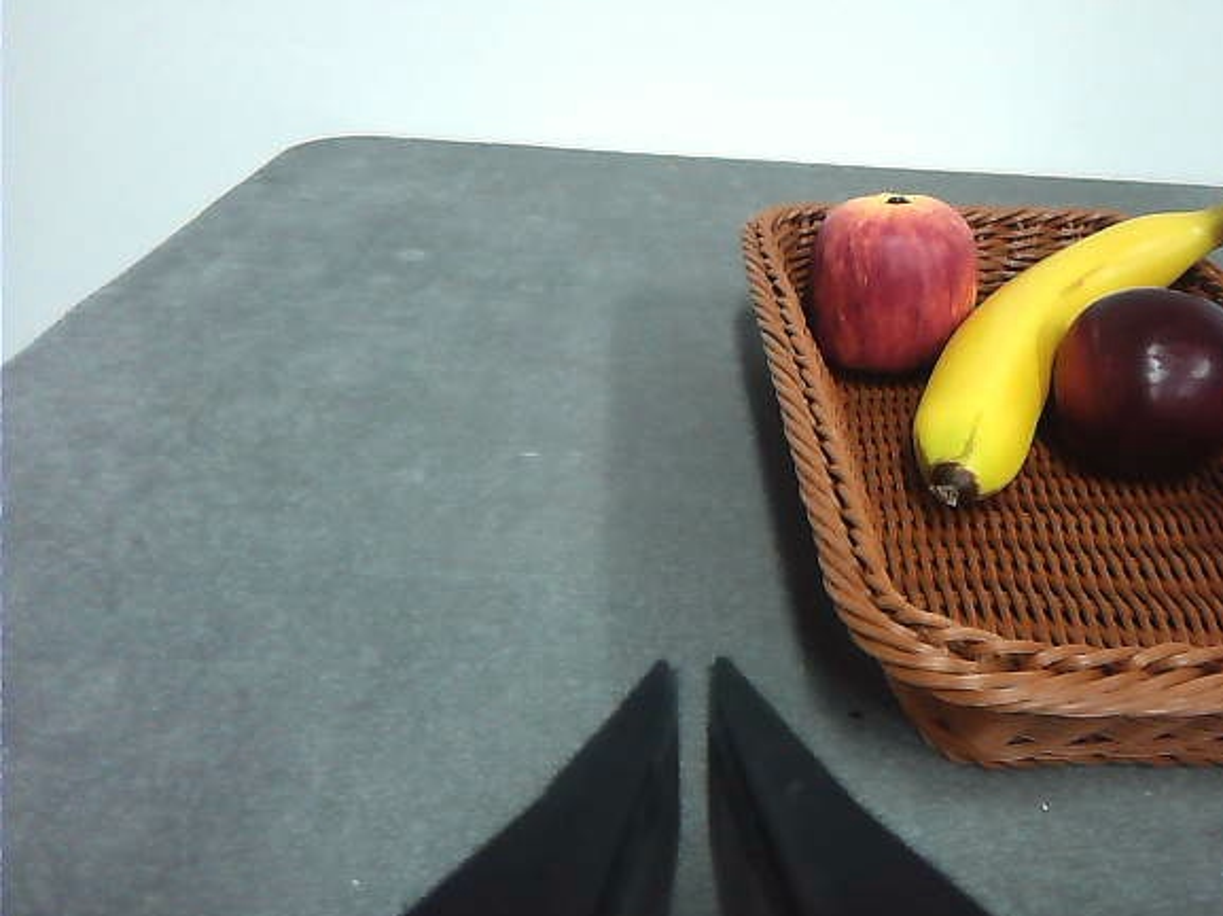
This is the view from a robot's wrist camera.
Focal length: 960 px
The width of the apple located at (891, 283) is 7 cm.
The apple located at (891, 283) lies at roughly 37 cm from the camera.
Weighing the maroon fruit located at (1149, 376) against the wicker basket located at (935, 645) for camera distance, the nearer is the wicker basket.
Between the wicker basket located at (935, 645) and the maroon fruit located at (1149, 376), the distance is 17 cm.
